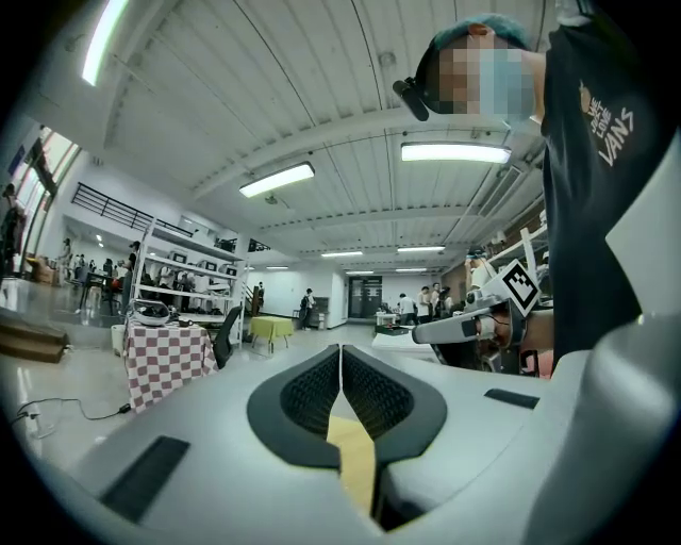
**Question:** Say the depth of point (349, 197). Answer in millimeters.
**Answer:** About 2855 mm

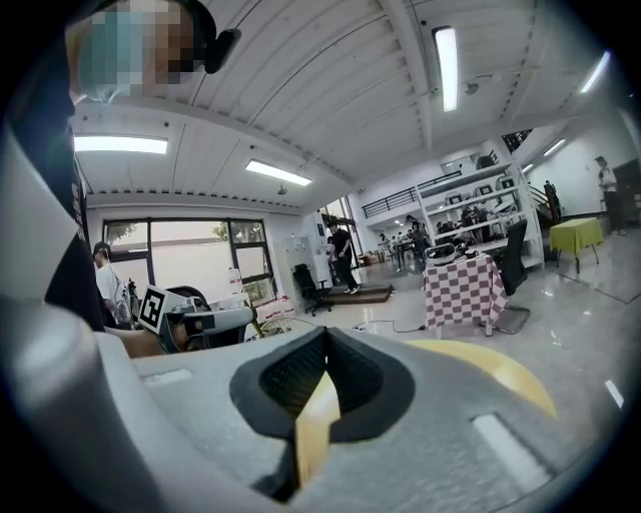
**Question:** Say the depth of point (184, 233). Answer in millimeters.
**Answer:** About 2601 mm

